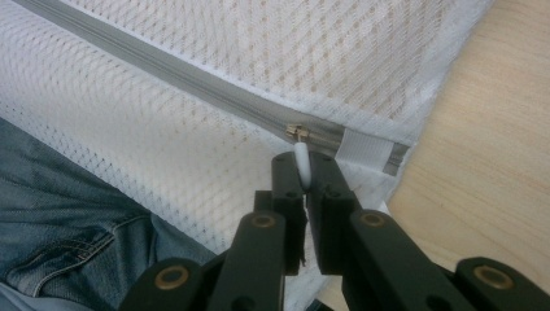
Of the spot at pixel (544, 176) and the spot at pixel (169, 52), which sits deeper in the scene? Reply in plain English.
Farther: the spot at pixel (169, 52)
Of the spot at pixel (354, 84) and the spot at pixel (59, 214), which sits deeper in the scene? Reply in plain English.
Farther: the spot at pixel (59, 214)
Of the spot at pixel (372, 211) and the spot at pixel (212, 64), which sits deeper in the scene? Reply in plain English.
Farther: the spot at pixel (212, 64)
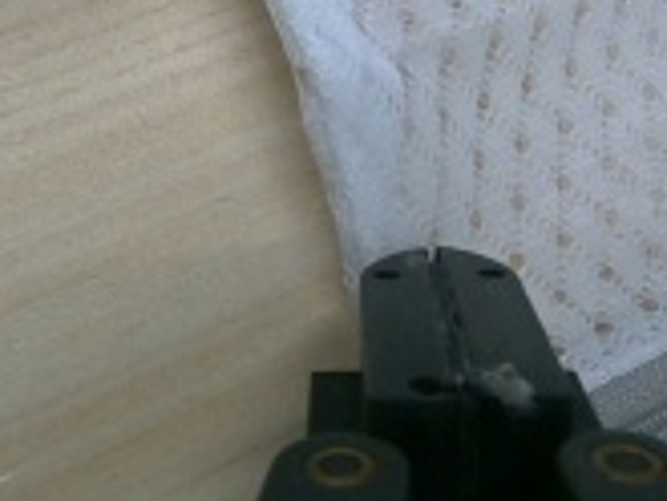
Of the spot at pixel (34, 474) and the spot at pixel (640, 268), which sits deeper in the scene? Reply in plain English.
Farther: the spot at pixel (640, 268)
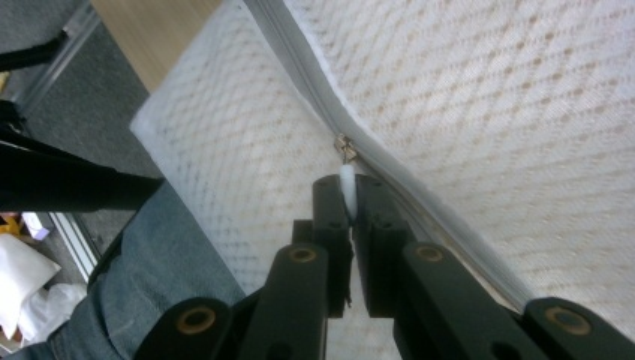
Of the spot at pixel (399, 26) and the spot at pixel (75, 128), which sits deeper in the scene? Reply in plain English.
Farther: the spot at pixel (75, 128)
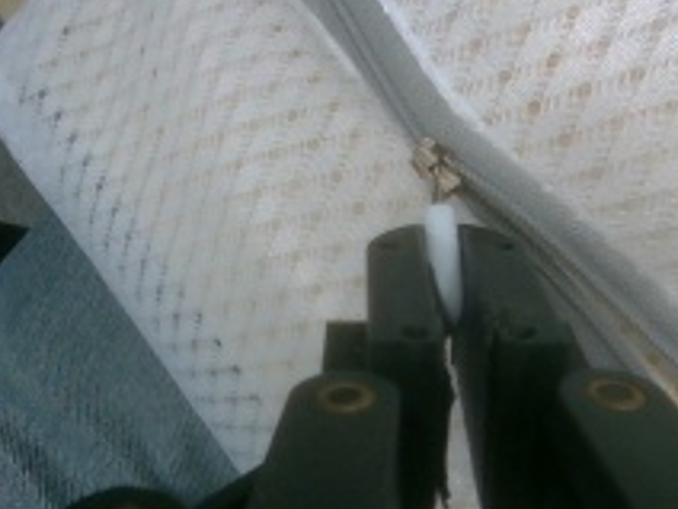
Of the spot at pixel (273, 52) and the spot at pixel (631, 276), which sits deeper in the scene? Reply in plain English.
Farther: the spot at pixel (273, 52)
